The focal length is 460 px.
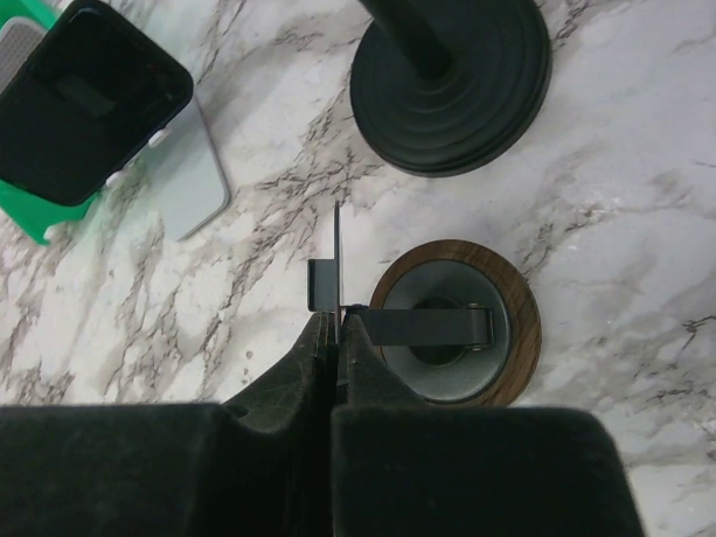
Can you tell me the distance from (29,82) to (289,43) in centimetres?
15.8

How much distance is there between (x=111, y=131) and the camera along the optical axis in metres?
0.291

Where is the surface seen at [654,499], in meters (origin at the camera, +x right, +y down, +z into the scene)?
(0.133, 0.103, 0.203)

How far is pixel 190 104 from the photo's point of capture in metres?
0.347

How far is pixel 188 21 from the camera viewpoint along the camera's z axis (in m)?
0.363

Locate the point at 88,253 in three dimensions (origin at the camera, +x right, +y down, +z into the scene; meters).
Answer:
(-0.244, -0.013, 0.410)

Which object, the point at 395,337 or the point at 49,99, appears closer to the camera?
the point at 395,337

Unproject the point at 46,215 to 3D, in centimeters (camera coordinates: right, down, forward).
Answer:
(-26.4, -4.5, 38.3)

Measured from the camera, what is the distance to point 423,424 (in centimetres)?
3.2

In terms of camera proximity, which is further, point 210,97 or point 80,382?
point 80,382

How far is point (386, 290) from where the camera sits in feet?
0.809

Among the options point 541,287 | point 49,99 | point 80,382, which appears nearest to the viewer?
point 541,287

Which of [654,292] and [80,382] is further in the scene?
[80,382]

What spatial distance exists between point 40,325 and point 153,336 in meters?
0.167

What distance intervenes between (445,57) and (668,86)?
104 mm

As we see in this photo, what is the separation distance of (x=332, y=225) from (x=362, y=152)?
49mm

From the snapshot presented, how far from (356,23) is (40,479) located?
0.309 m

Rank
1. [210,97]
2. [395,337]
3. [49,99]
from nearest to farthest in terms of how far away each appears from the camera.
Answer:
[395,337] → [49,99] → [210,97]

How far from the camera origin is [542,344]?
22.8cm

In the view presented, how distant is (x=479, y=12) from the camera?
0.233 m

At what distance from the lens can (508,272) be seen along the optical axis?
21.9 centimetres

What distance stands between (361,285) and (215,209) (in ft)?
0.419

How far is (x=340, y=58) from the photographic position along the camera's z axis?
0.961 feet
